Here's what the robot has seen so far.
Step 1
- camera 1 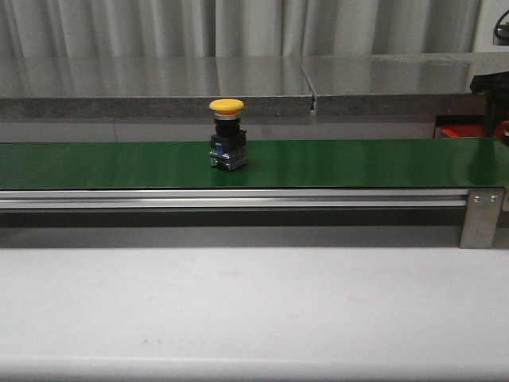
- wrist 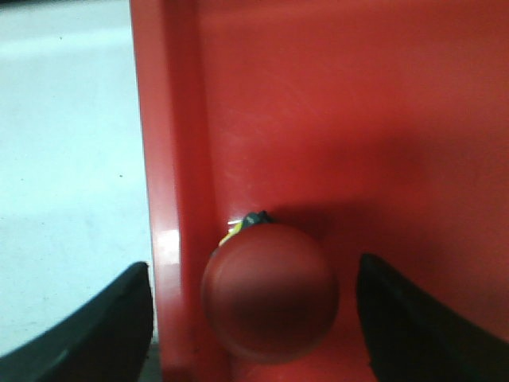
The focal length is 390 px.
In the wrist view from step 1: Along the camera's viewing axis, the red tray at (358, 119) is 18.4 cm out.
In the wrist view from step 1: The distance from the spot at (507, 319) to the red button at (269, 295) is 13.1 cm.
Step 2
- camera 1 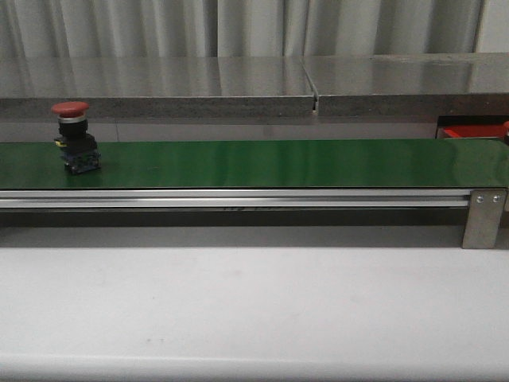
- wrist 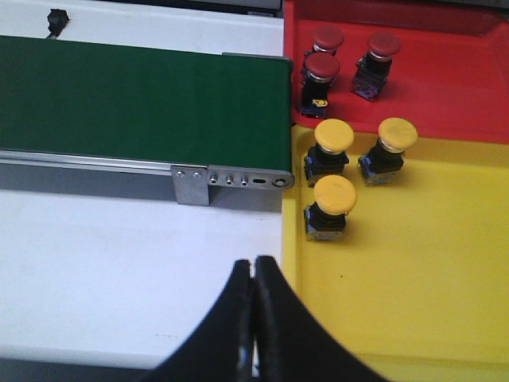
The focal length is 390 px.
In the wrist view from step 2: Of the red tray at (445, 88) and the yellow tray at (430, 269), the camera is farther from the red tray.
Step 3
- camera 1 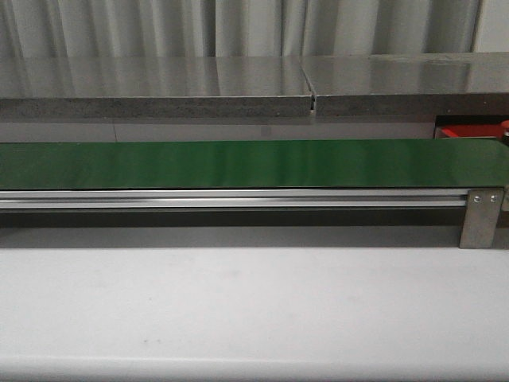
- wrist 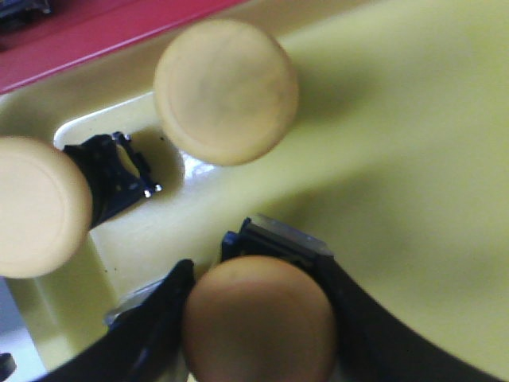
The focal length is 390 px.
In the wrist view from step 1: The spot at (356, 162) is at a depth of 18.3 cm.
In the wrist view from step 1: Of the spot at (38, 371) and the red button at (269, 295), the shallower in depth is the spot at (38, 371).
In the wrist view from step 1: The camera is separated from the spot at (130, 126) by 19.2 cm.
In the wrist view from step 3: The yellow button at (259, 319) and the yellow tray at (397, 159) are 12.5 cm apart.
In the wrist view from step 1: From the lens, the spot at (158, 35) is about 16.0 cm away.
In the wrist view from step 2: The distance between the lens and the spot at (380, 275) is 37.8 cm.
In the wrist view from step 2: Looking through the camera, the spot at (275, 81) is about 41.7 cm away.
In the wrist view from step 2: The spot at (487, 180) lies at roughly 44.7 cm from the camera.
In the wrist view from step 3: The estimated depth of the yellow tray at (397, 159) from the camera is 18.3 cm.
